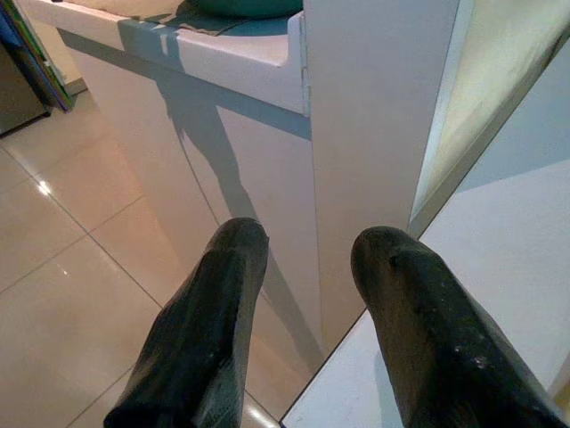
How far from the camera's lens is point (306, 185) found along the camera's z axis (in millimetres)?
347

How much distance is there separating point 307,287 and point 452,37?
0.38m

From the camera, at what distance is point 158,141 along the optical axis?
1.889 feet

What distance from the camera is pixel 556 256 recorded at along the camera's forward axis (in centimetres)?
21.6

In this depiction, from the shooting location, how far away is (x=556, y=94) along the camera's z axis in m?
0.34

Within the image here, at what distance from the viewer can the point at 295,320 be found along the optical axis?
64.0 cm

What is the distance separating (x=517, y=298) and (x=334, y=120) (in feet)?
0.52

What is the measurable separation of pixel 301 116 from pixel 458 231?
145 millimetres

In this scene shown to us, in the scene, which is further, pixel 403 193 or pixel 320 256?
pixel 320 256

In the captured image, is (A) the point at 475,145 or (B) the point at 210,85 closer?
(A) the point at 475,145

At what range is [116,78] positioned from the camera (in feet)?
1.77

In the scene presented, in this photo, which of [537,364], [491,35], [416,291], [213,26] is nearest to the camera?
[416,291]

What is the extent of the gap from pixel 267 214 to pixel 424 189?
0.23m

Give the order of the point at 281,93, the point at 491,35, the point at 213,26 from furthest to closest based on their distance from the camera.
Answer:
the point at 213,26 > the point at 281,93 > the point at 491,35

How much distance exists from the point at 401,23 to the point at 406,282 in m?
0.16

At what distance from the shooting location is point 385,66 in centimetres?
20.1

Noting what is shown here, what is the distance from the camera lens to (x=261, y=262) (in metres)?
0.10

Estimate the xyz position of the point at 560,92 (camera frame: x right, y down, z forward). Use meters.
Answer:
(0.268, -0.112, 0.345)

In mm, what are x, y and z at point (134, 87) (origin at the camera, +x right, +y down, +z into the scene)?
(-216, -174, 518)

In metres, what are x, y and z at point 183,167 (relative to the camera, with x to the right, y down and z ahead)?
(-0.158, -0.065, 0.567)

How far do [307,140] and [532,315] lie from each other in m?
0.20

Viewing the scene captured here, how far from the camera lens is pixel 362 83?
0.720ft

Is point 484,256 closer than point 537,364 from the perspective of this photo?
No
